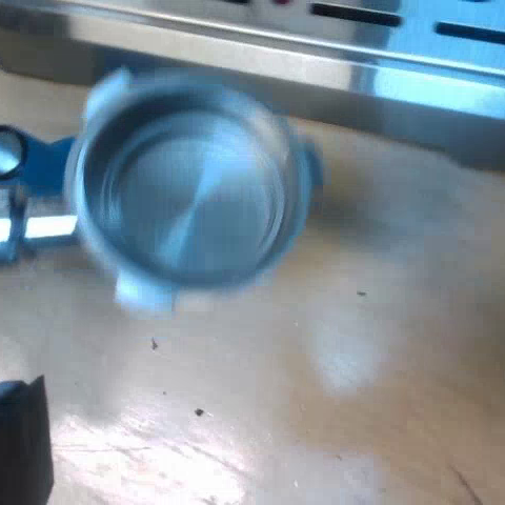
the brushed-metal round basket seen at (x=187, y=189) real width ... 6 cm
far object the shiny steel espresso machine seen at (x=361, y=79) vs the brushed-metal round basket seen at (x=187, y=189) ... the shiny steel espresso machine
